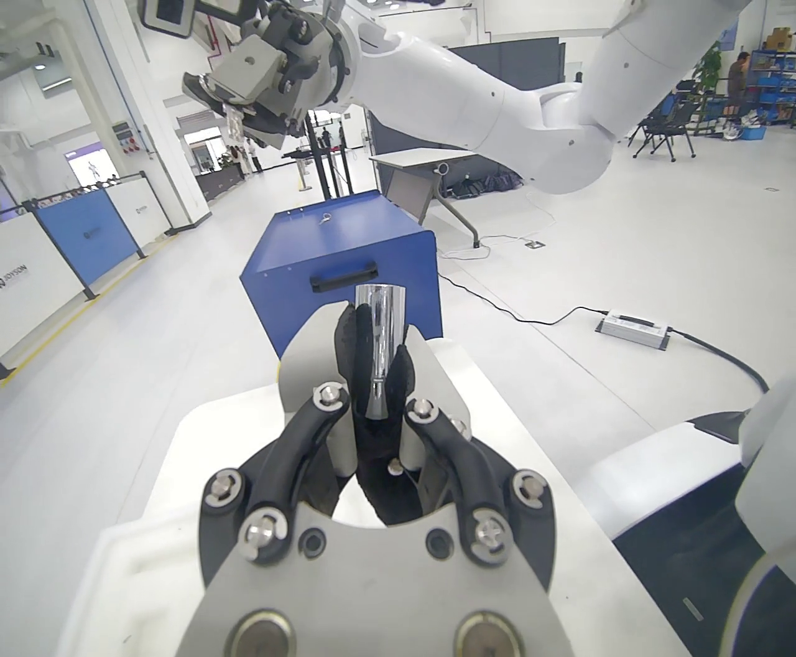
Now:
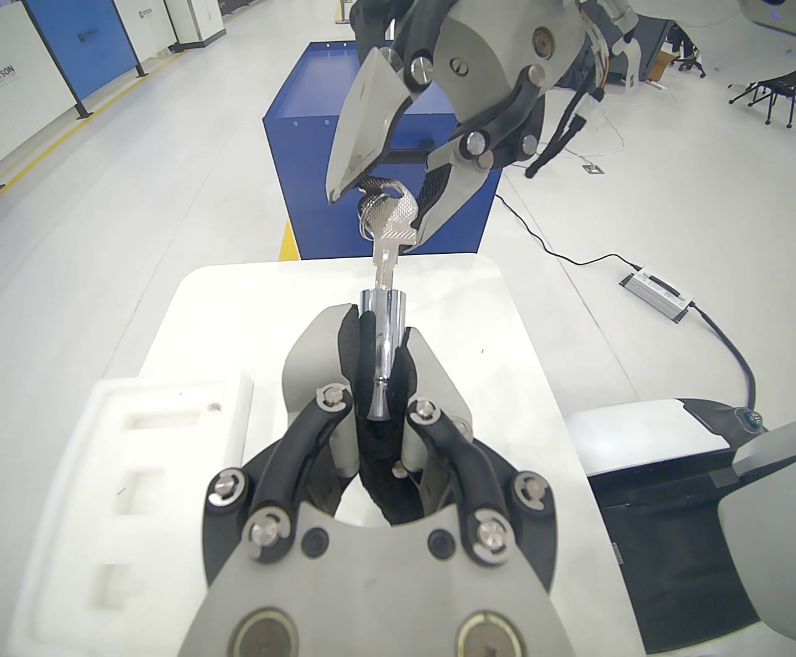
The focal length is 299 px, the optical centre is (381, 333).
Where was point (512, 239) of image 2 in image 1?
[483, 317]
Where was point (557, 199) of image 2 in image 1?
[512, 276]
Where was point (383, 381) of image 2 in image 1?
moved
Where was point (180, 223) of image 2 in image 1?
[181, 374]
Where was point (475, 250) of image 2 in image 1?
[440, 335]
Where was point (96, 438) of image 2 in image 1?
[102, 587]
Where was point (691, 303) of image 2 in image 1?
[669, 329]
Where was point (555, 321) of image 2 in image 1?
[549, 381]
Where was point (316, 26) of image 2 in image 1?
[283, 196]
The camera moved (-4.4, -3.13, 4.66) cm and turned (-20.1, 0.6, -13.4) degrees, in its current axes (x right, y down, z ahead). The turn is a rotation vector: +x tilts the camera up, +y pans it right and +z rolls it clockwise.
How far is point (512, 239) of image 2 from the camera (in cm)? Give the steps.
Match in image 1: (483, 317)
Lens distortion: small
Without the rotation = (483, 317) rotated by (20.1, -0.6, 13.4) degrees = (500, 233)
Shift in x = 500 - 512 = -12 px
Pixels from centre = 500 - 381 = 119 px
Depth = (focal length · move right - pixels from centre · move ahead) / shift = (299 · (-4.4) - 119 · 4.66) / (-12) = (-1315.6 - 554.54) / (-12) = -1870.14 / (-12) = 155.8 cm
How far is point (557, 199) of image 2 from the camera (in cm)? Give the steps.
Match in image 1: (512, 276)
Lens distortion: small
Without the rotation = (512, 276) rotated by (20.1, -0.6, 13.4) degrees = (548, 194)
Shift in x = 548 - 557 = -9 px, too small to triangulate
Depth ≈ 178.5 cm
